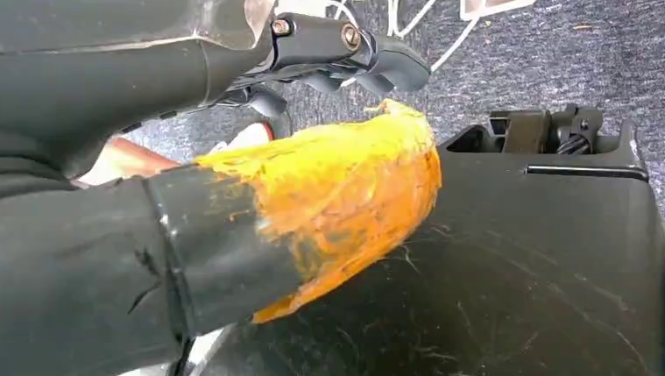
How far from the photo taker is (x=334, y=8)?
77.3 cm

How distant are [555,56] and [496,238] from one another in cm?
53.6

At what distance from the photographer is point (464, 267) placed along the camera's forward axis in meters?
0.096

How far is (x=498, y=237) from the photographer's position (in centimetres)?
10.4

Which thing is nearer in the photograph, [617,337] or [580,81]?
[617,337]

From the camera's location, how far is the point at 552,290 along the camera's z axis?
3.21 inches

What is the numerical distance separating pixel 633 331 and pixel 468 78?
59.0 centimetres

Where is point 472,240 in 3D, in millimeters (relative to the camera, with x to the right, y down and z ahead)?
(40, 15, 105)

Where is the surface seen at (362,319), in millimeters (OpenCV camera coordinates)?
(7, 31, 89)

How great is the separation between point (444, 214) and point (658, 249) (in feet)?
0.178

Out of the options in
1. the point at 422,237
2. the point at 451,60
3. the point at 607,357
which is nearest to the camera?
the point at 607,357

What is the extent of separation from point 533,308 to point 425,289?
0.078ft

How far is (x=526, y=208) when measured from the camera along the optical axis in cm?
11.5

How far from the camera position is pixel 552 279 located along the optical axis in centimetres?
8.5

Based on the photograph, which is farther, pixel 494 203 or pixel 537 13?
pixel 537 13

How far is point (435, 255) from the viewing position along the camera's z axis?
103 millimetres

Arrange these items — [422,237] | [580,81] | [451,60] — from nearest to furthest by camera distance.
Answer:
1. [422,237]
2. [580,81]
3. [451,60]

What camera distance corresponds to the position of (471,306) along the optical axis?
0.274 feet

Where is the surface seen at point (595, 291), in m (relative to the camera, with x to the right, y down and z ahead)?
(0.056, 0.022, 0.079)

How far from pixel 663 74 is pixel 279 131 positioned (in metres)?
0.664

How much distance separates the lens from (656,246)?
0.296 feet

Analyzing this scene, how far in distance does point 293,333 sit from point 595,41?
1.928 ft

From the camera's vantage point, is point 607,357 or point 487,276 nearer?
point 607,357
